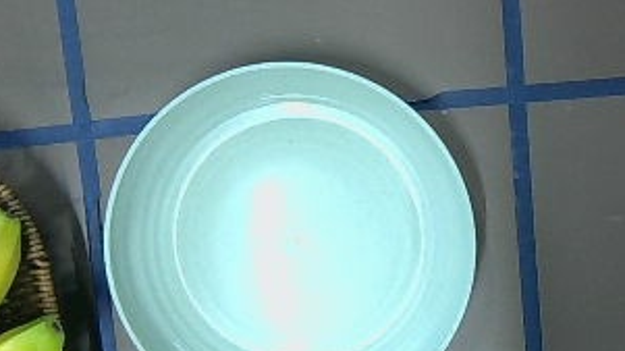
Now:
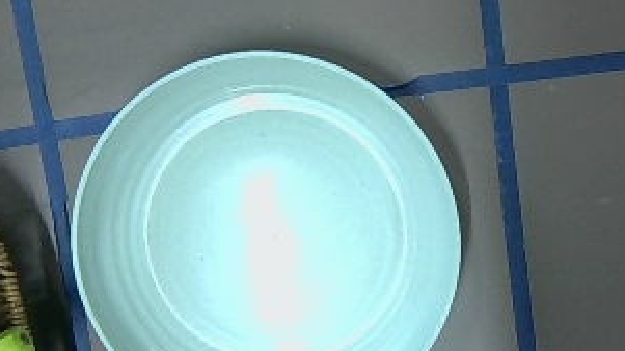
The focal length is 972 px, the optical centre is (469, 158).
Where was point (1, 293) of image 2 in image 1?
[34, 283]
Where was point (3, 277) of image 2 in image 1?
[37, 267]
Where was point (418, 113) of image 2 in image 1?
[440, 127]
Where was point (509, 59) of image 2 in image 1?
[529, 79]
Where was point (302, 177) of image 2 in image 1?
[326, 184]
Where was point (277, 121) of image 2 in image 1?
[305, 129]
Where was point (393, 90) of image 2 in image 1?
[417, 104]
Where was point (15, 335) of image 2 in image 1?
[47, 323]
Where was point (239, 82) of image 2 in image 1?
[271, 90]
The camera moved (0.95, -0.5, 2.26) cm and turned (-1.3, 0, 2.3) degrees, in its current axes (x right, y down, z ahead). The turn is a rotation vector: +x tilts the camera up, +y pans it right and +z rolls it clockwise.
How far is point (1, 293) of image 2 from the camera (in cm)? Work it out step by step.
In image 1: (34, 283)
Lens distortion: small
Without the rotation = (34, 283) rotated by (1.3, 0, -2.3) degrees = (40, 278)
Shift in x = 40 − 1 = 39 px
Pixels from centre = 40 − 469 = -429 px
Depth = (focal length × move right − pixels from centre × move ahead) ÷ shift = (972 × 0.95 − (-429) × 2.26) ÷ 39 = (923.4 − (-969.54)) ÷ 39 = 1892.94 ÷ 39 = 48.5 cm
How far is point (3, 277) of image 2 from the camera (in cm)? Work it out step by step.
In image 1: (37, 267)
Lens distortion: small
Without the rotation = (37, 267) rotated by (1.3, 0, -2.3) degrees = (42, 262)
Shift in x = 42 − 3 = 39 px
Pixels from centre = 42 − 469 = -427 px
Depth = (focal length × move right − pixels from centre × move ahead) ÷ shift = (972 × 0.95 − (-427) × 2.26) ÷ 39 = (923.4 − (-965.02)) ÷ 39 = 1888.42 ÷ 39 = 48.4 cm
